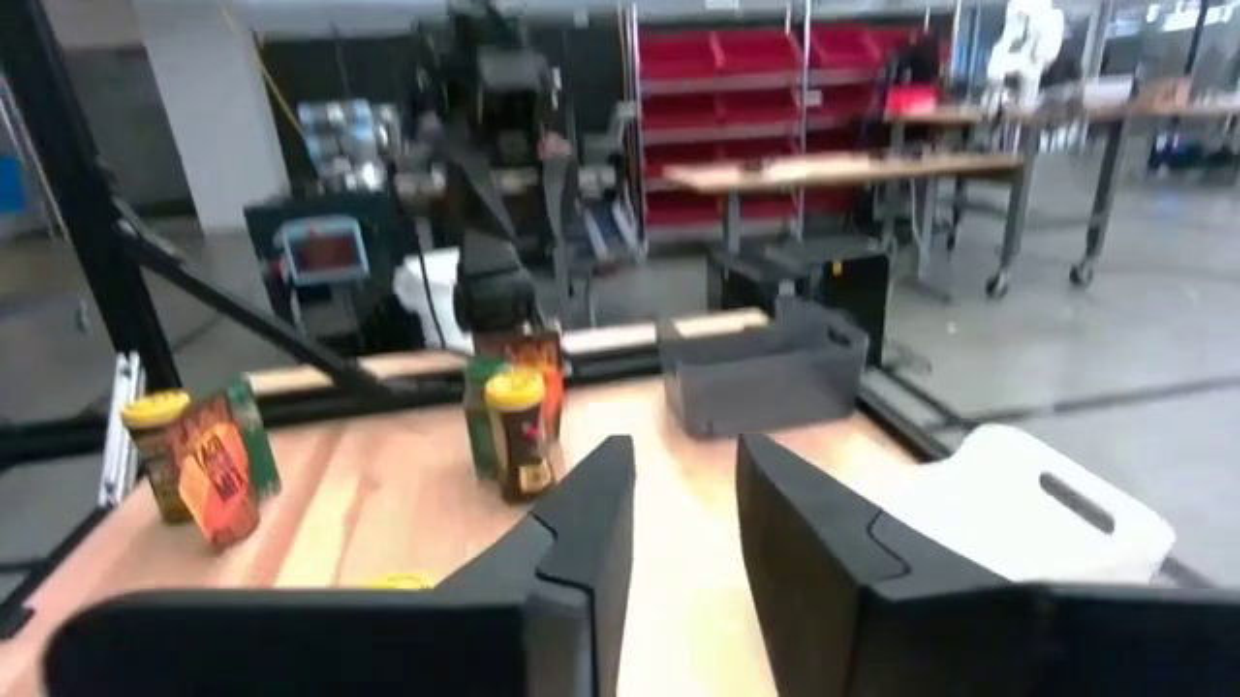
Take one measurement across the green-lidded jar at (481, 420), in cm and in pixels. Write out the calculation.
Physical span ≈ 10.8 cm
Edges: (476, 470), (488, 357)
Span in the image = √((488 - 476)² + (470 - 357)²) = 114 px
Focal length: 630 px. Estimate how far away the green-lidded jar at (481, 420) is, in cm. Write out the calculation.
Depth = focal length · physical span / span in the image = 630 · 10.8 / 114 = 59.7 cm
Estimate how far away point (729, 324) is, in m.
0.902
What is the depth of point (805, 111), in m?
4.223
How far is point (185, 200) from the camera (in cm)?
475.6
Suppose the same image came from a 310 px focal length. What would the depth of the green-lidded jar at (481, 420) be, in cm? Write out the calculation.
Depth = focal length · physical span / span in the image = 310 · 10.8 / 114 = 29.4 cm
